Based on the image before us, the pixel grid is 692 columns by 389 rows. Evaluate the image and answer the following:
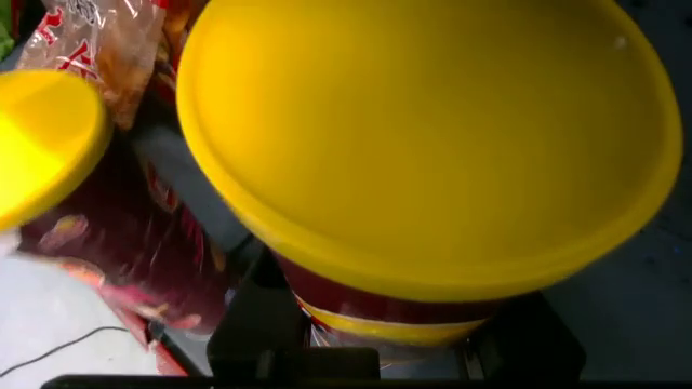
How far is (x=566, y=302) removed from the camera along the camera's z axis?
28.8 centimetres

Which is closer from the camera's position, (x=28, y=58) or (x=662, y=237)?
(x=662, y=237)

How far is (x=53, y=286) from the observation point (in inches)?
48.77

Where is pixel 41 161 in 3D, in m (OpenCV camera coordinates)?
(-0.089, -0.010, 0.104)

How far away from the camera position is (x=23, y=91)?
0.12 metres

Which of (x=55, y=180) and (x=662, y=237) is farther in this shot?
(x=662, y=237)

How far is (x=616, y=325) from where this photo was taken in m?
0.28

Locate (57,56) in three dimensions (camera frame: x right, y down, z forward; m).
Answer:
(-0.264, -0.128, 0.328)

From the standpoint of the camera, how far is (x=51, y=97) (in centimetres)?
11.7

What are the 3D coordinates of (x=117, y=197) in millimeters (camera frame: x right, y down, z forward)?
(-81, 1, 126)

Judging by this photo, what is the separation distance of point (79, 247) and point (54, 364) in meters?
1.41

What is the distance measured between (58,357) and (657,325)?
4.950ft

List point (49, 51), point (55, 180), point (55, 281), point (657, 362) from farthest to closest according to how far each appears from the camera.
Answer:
1. point (55, 281)
2. point (49, 51)
3. point (657, 362)
4. point (55, 180)

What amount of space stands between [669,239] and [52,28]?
1.966ft

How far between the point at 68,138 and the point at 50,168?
0.01 meters

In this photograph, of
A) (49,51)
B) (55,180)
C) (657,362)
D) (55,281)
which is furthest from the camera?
(55,281)

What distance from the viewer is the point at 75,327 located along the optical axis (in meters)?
1.18

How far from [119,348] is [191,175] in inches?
43.03

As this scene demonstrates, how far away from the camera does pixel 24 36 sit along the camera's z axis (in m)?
0.49

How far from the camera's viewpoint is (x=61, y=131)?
11.0 centimetres

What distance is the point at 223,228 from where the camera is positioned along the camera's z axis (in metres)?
0.33

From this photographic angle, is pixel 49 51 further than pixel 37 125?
Yes

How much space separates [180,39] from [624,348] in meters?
0.47
